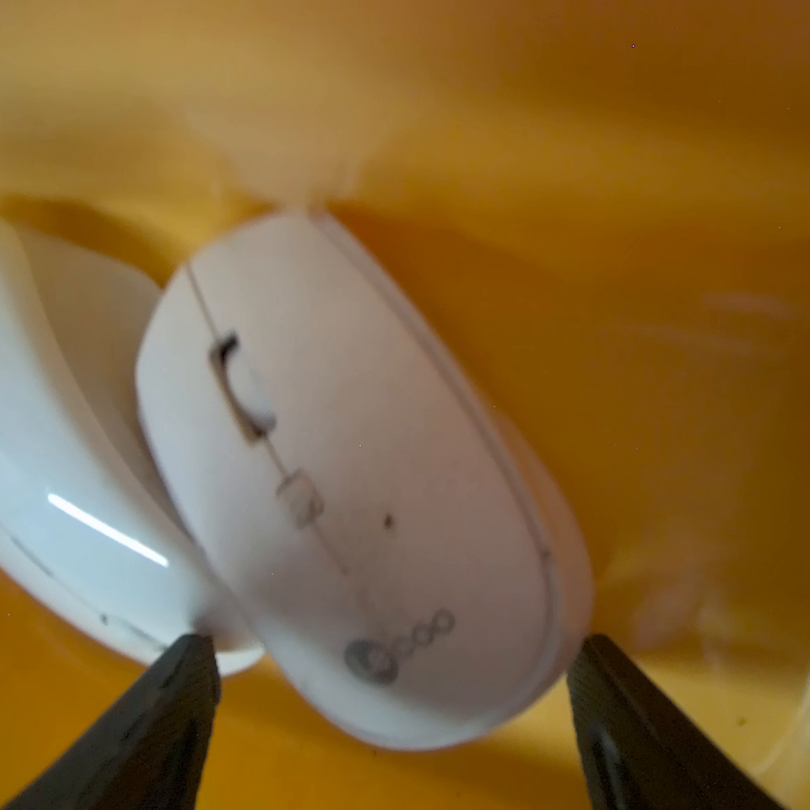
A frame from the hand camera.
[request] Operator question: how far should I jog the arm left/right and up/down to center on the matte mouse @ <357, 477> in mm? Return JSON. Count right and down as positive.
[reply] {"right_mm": -8, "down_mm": -43}
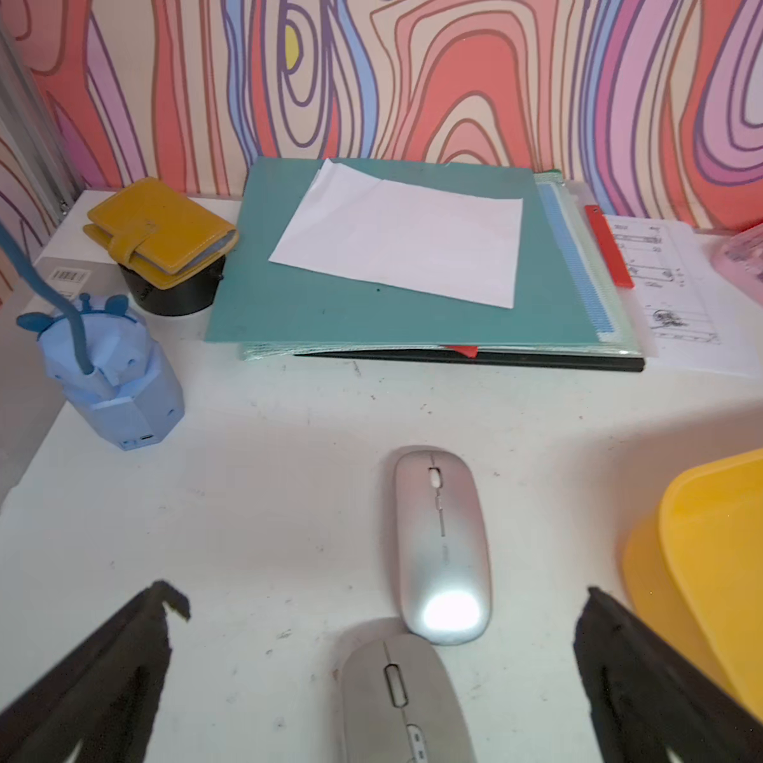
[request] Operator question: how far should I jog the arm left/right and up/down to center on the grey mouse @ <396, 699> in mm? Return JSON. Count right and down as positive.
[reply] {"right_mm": 12, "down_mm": 138}
